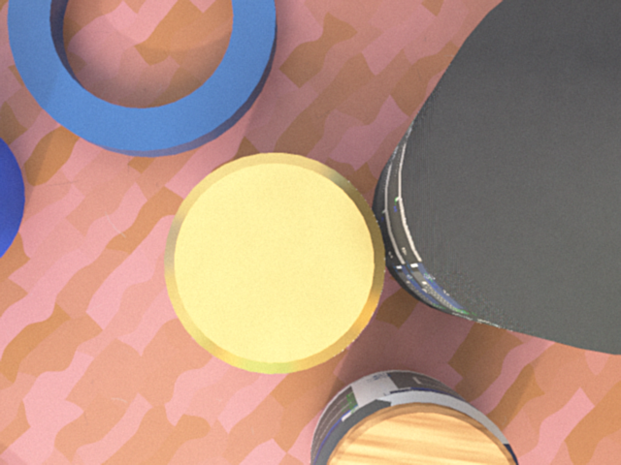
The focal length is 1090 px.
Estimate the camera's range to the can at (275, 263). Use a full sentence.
The can at (275, 263) appears at a camera distance of 35.9 cm.
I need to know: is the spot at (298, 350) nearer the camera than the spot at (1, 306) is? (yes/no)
yes
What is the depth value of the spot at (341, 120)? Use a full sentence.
By my estimate, the spot at (341, 120) is 47.1 cm from the camera.
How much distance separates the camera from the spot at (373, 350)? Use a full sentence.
Seen from the camera, the spot at (373, 350) lies at a depth of 46.7 cm.
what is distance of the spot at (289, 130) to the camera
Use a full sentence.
The spot at (289, 130) is at a depth of 47.1 cm.
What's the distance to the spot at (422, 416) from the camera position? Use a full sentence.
The depth of the spot at (422, 416) is 35.4 cm.
